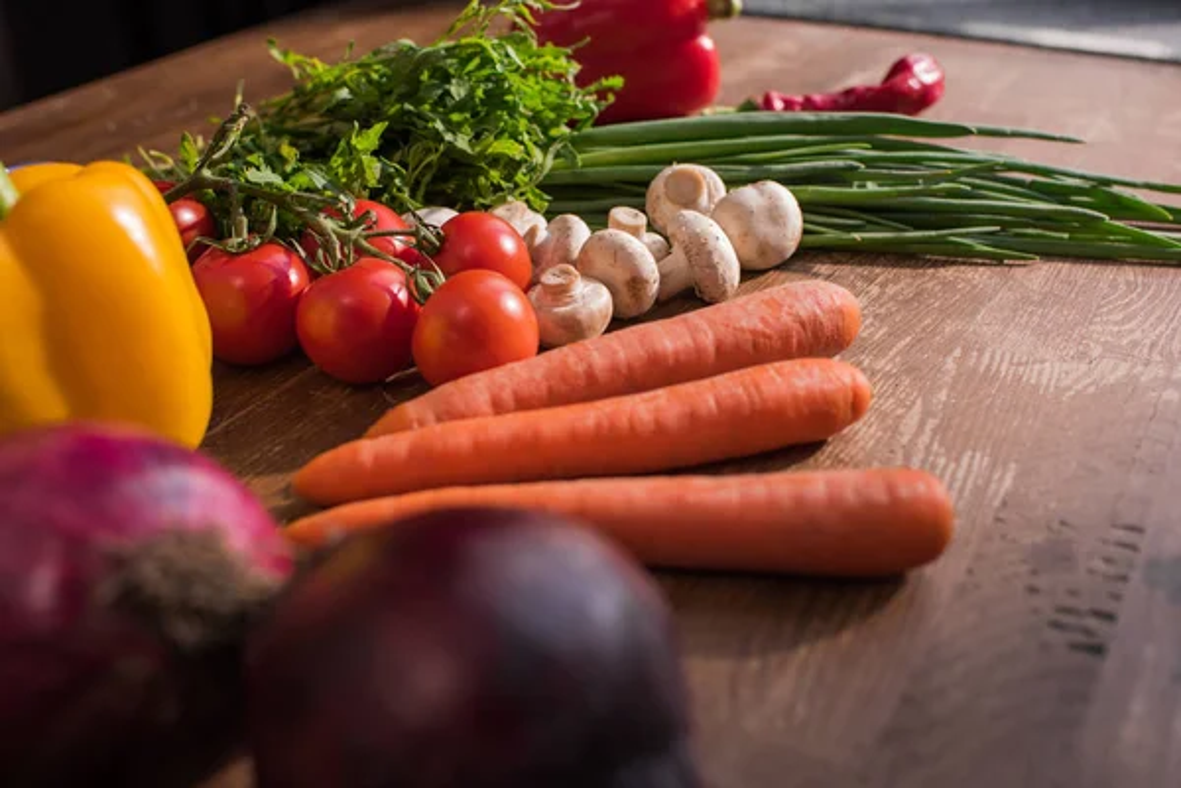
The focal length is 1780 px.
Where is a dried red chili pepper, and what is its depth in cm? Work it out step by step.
Position in the image: (884, 97)
Edges: (743, 107), (941, 81)
Apparent size = √((941 - 743)² + (107 - 81)²) = 200 px
Physical size ≈ 9.2 cm
Distance from the camera = focal length × physical size / apparent size = 1780 × 9.2 / 200 = 81.9 cm
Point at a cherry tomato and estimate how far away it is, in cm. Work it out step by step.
Position in the image: (473, 326)
Edges: (414, 355), (528, 300)
Apparent size = √((528 - 414)² + (355 - 300)²) = 127 px
Physical size ≈ 4.1 cm
Distance from the camera = focal length × physical size / apparent size = 1780 × 4.1 / 127 = 57.5 cm
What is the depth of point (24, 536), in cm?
39.8
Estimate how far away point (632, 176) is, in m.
0.693
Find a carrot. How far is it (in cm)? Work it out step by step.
Position in the image: (711, 517)
Edges: (298, 523), (947, 523)
Apparent size = 947 - 298 = 649 px
Physical size ≈ 18.3 cm
Distance from the camera = focal length × physical size / apparent size = 1780 × 18.3 / 649 = 50.2 cm
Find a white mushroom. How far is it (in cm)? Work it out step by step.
Position in the image: (699, 261)
Edges: (689, 211), (707, 302)
Apparent size = √((707 - 689)² + (302 - 211)²) = 93 px
Physical size ≈ 3.3 cm
Distance from the camera = focal length × physical size / apparent size = 1780 × 3.3 / 93 = 63.2 cm
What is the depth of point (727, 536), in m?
0.502
